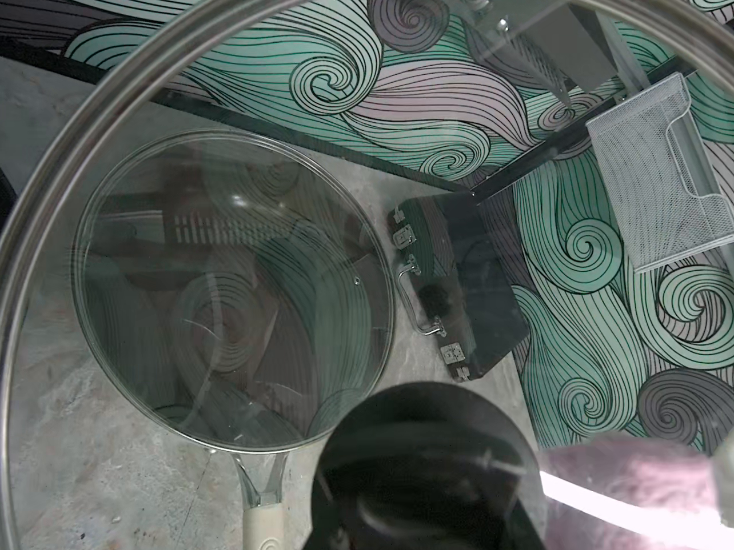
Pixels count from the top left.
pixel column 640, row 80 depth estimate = 59.7 centimetres
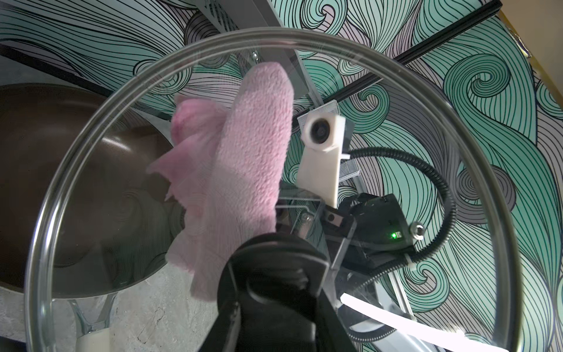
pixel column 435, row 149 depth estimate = 63.3 centimetres
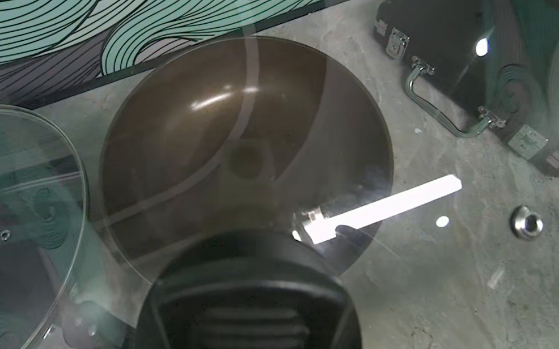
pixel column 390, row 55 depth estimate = 56.8 centimetres
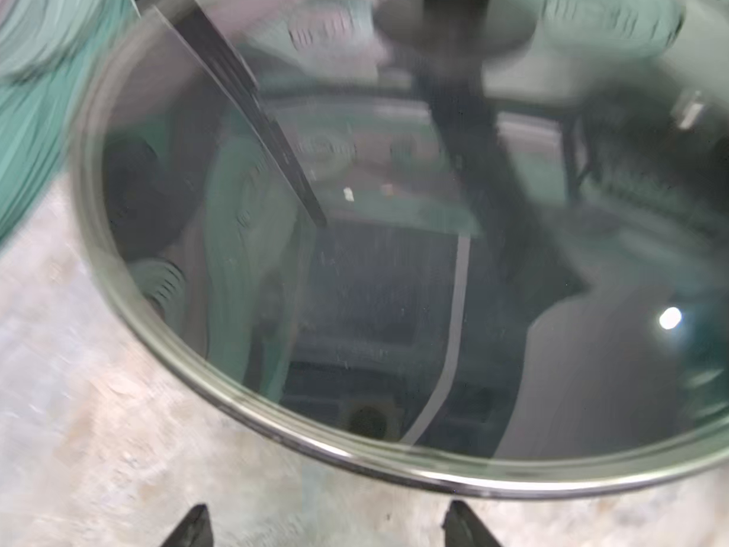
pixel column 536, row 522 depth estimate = 17.1 centimetres
